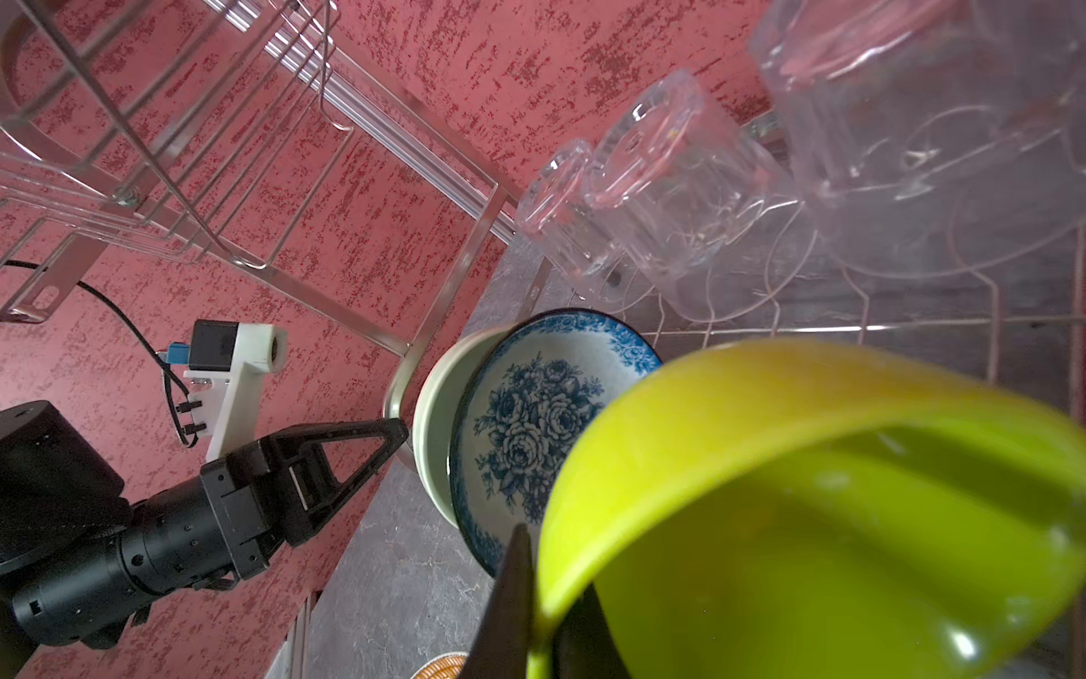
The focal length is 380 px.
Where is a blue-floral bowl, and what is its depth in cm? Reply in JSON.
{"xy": [570, 357], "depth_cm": 20.0}
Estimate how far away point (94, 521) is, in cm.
20.7
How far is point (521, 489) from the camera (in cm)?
19.2
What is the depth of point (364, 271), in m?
0.696
